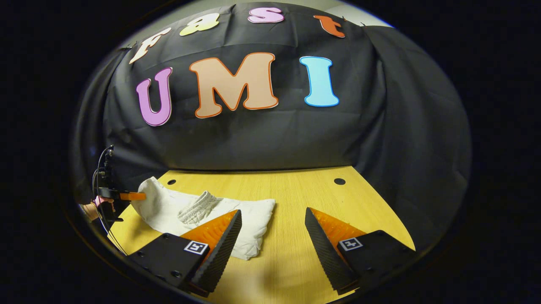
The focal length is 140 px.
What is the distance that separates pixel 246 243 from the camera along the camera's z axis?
275mm

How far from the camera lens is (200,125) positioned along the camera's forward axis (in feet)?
1.928

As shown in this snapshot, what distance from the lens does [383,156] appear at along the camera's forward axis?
0.599 meters

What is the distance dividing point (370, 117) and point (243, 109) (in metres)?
0.649

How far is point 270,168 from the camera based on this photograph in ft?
2.322

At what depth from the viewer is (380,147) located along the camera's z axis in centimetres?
59.3

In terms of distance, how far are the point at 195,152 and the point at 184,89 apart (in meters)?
0.390

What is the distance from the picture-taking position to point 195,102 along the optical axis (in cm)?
52.7

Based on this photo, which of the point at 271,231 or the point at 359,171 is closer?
the point at 271,231

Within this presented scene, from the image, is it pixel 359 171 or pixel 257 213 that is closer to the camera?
pixel 257 213

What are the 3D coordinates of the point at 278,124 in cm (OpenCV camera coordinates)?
(3.3, -16.0, 60.7)

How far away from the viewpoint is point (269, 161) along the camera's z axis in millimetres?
686

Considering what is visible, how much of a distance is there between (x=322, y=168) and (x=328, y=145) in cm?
15.2

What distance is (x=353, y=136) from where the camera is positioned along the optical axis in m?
0.591

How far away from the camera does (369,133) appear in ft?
1.911

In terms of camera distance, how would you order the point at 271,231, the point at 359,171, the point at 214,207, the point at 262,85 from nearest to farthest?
1. the point at 271,231
2. the point at 214,207
3. the point at 262,85
4. the point at 359,171

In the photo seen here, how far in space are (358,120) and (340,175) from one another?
0.326 m

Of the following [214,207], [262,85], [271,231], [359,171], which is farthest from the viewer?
[359,171]

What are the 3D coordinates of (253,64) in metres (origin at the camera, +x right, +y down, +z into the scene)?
(-0.079, -0.471, 0.479)

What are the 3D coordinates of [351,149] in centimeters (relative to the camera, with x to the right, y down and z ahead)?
(42.5, -3.7, 62.5)

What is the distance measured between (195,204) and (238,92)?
545mm

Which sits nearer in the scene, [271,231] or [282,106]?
[271,231]

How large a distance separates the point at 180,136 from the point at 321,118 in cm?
72.6
